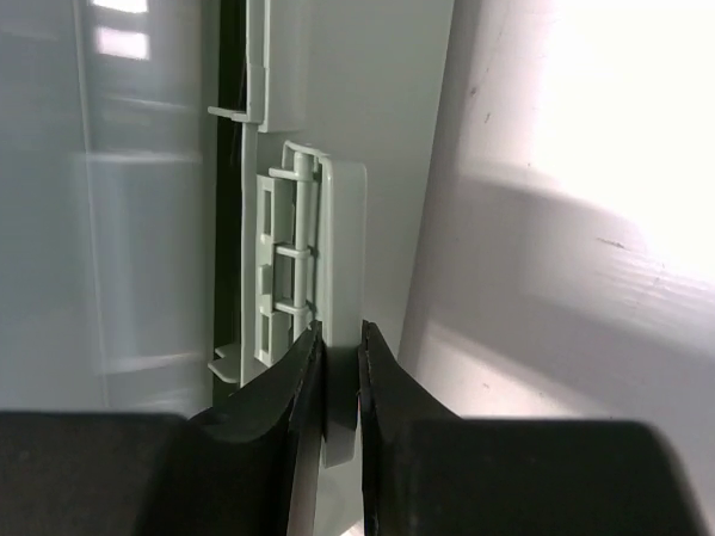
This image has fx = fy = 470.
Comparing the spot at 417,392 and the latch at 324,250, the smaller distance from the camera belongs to the spot at 417,392.
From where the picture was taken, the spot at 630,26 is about 0.175 meters away.
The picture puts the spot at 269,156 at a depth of 0.157 meters.
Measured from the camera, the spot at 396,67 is 0.200 meters away.
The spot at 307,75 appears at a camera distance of 0.162 meters.
